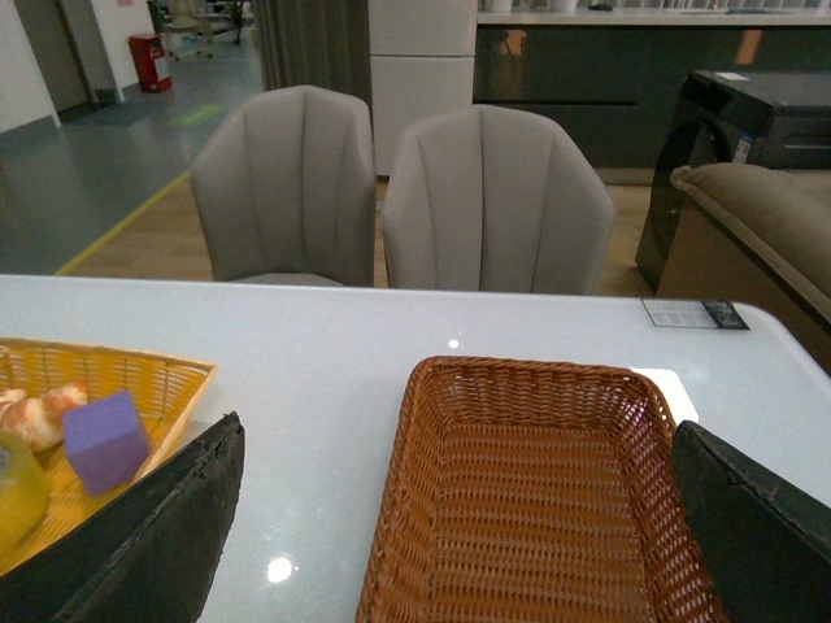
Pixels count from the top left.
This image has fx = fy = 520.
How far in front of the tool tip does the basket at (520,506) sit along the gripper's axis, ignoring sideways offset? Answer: 25 centimetres
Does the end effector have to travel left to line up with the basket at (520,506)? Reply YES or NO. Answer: NO
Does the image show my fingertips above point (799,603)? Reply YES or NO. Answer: YES
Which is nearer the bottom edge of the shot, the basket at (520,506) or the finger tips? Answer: the basket at (520,506)
